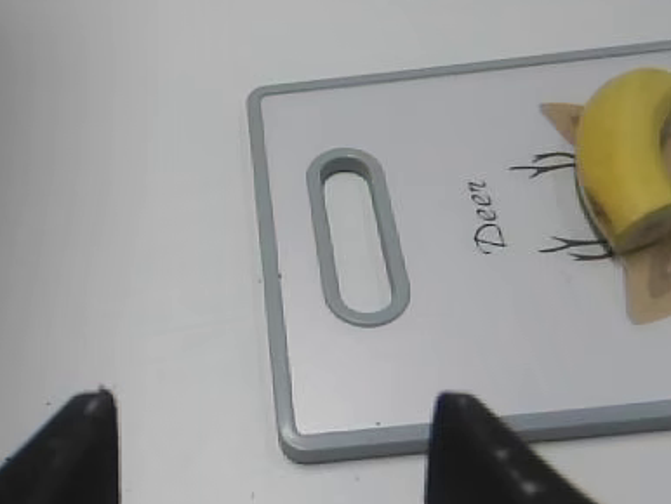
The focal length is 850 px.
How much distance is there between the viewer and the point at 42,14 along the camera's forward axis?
519 millimetres

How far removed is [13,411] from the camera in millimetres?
355

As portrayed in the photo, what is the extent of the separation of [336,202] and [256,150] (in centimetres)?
5.3

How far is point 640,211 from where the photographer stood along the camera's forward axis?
1.250 ft

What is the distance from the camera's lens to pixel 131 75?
483 mm

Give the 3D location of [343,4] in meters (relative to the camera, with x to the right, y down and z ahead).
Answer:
(0.005, -0.151, 0.520)

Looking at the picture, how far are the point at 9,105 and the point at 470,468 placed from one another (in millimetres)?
433

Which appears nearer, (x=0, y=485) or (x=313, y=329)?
(x=0, y=485)

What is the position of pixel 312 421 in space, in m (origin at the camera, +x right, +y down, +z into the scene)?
(-0.010, 0.068, 0.349)

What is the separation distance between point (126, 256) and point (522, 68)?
23.8cm

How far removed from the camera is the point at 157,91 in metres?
0.475

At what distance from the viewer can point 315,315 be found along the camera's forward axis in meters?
0.380

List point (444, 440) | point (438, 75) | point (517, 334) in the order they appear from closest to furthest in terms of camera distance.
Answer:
point (444, 440) → point (517, 334) → point (438, 75)

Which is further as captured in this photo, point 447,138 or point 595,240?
point 447,138

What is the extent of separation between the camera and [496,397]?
0.358 metres

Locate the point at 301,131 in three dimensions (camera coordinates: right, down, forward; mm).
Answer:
(-18, -64, 450)

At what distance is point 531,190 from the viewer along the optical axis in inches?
16.69

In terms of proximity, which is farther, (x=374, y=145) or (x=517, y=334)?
(x=374, y=145)

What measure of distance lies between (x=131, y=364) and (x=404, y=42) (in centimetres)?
25.0

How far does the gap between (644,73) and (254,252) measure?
21.1 centimetres

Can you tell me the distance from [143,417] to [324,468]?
78mm

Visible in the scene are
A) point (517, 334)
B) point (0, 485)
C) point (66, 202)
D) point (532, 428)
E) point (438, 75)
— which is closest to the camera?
point (0, 485)

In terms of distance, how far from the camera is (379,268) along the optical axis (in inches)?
15.65
